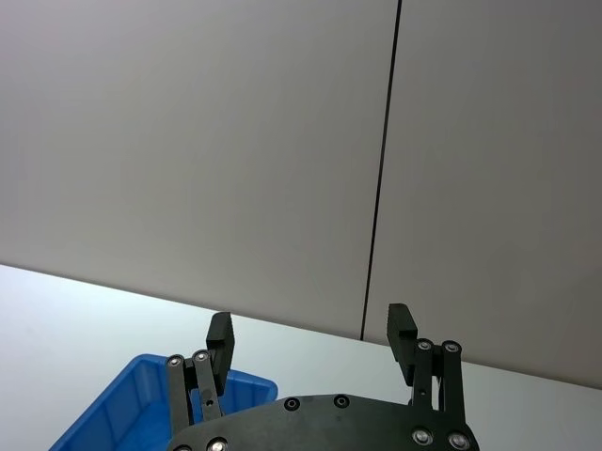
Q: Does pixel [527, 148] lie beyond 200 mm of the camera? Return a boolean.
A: true
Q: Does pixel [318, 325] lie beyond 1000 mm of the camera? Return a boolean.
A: false
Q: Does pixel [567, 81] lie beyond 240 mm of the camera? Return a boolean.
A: true
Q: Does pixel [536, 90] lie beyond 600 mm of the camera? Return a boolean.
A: false
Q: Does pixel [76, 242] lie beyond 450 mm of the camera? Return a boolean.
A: true
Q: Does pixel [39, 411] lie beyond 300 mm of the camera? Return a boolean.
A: true
